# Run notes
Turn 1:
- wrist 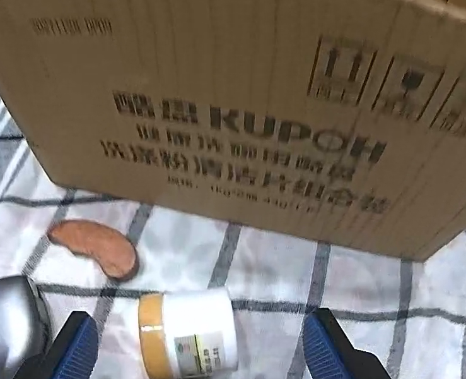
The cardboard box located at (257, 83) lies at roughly 4.7 in from the camera.
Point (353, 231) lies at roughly 7.4 in from the camera.
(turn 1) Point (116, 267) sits 7.4 in from the camera.
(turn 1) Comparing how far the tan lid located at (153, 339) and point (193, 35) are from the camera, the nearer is point (193, 35).
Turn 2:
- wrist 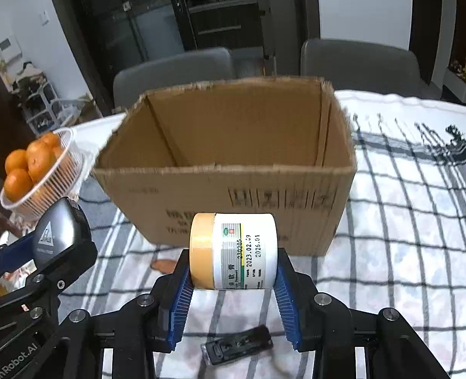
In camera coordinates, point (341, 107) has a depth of 7.4 in.
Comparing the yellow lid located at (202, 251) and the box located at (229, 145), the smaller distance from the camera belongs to the yellow lid.
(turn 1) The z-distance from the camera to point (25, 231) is 8.1 in.
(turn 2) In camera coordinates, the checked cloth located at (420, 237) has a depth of 9.4 in.
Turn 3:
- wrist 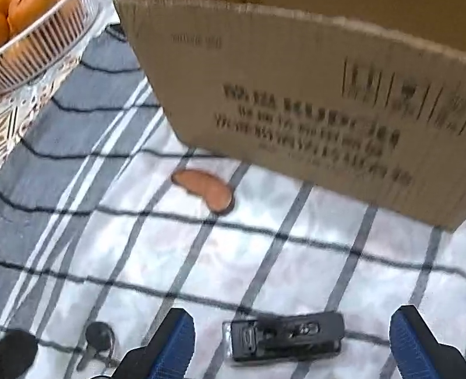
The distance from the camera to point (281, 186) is 10.5 in.
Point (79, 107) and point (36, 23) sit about 5.6 in from each other.
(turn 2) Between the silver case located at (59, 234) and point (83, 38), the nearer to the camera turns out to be the silver case located at (59, 234).
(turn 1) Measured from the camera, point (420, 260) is 7.9 in away.
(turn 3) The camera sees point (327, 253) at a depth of 9.2 in.
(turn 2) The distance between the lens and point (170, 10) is 42.4 in.
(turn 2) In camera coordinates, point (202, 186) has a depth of 7.1 in.
